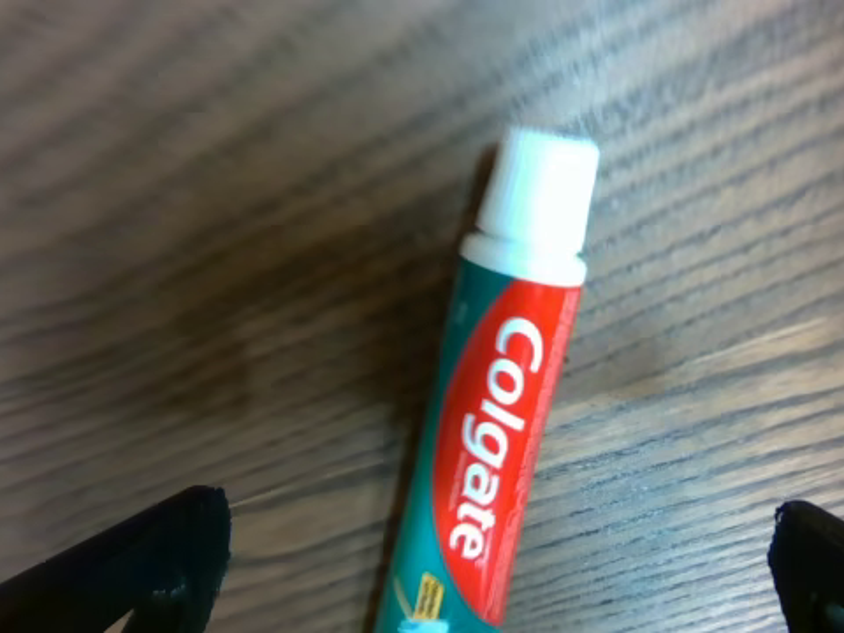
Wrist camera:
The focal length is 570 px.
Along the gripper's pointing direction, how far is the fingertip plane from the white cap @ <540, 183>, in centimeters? 2.3 centimeters.
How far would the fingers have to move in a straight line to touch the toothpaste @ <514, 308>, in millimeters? About 36 millimeters from the toothpaste @ <514, 308>.
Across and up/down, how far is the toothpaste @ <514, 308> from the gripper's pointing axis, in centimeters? The gripper should go 0.3 centimeters right and 3.3 centimeters up.
